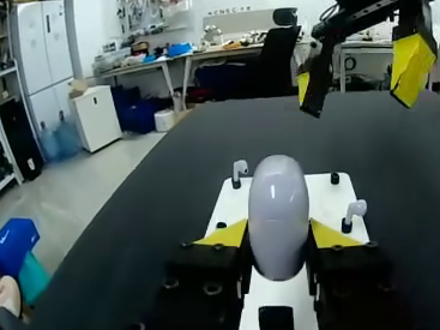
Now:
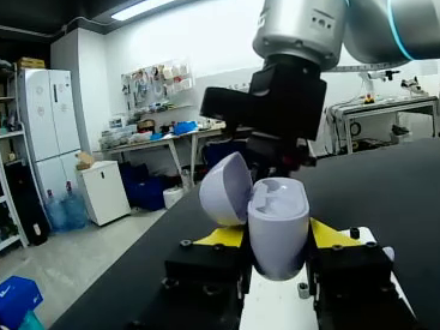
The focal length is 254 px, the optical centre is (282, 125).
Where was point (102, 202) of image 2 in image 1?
[94, 128]
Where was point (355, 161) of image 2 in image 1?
[345, 101]
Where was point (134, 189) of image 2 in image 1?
[126, 112]
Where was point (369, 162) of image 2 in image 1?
[359, 105]
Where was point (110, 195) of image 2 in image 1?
[102, 120]
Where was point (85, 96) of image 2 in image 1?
[79, 23]
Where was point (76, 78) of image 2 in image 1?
[69, 6]
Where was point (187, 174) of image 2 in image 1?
[179, 96]
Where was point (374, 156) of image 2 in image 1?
[364, 99]
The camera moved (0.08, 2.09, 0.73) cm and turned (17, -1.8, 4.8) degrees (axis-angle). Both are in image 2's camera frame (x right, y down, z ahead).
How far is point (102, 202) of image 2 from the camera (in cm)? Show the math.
Match in image 1: (94, 128)
Lens distortion: too large to triangulate
Depth by eye ≈ 203.8 cm
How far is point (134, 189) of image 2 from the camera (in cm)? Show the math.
Match in image 1: (126, 112)
Lens distortion: too large to triangulate
Depth by eye ≈ 239.2 cm
